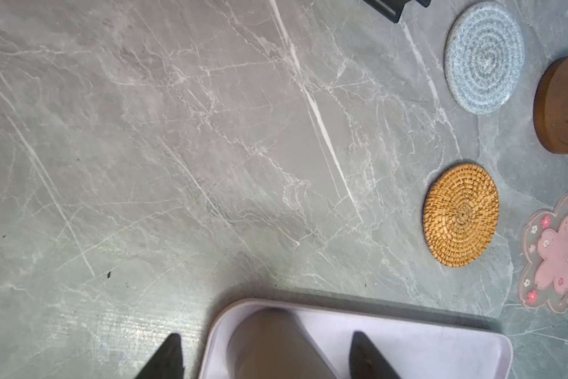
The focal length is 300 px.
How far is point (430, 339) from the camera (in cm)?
33.6
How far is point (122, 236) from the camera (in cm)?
22.9
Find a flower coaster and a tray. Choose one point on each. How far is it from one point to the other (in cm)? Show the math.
Flower coaster: pixel (561, 242), depth ≈ 38.7 cm
Tray: pixel (449, 361), depth ≈ 34.9 cm
Offset across the image ≈ 21.0 cm
Depth offset = 38.7 − 34.9 = 3.8 cm
Straight-line distance = √(offset across the image² + depth offset²) = √(21.0² + 3.8²) = 21.3 cm
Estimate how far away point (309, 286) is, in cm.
28.4
